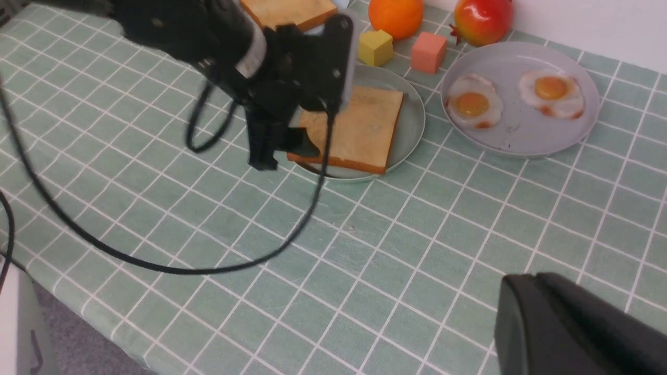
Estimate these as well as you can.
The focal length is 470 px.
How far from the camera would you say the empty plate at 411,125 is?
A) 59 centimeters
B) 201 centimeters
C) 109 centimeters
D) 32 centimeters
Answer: A
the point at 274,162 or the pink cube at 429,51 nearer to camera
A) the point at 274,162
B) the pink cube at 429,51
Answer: A
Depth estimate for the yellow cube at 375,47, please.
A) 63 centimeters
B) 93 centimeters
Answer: A
